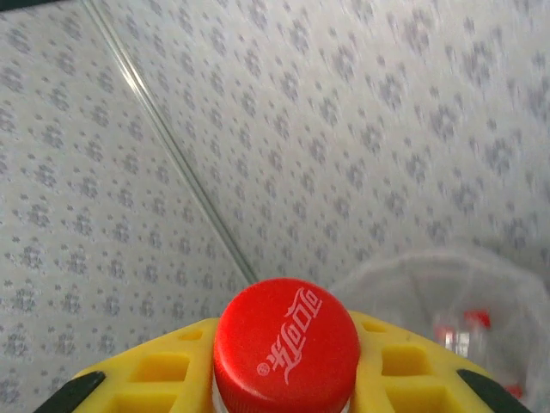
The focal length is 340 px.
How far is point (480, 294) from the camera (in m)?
0.39
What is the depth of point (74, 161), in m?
0.75
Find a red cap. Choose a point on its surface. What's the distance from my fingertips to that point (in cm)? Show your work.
Where the fingertips would meet: at (279, 334), depth ≈ 9.3 cm
Red cap: at (287, 350), depth ≈ 6.4 cm
Ahead = object depth - fingertip depth = 6.4 - 9.3 = -2.9 cm
Right of the fingertips ≈ 0.1 cm
Down from the fingertips ≈ -0.8 cm
Distance = sqrt(ahead^2 + right^2 + down^2) = sqrt((-2.9)^2 + 0.1^2 + (-0.8)^2) = 3.0 cm
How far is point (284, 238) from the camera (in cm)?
86.9
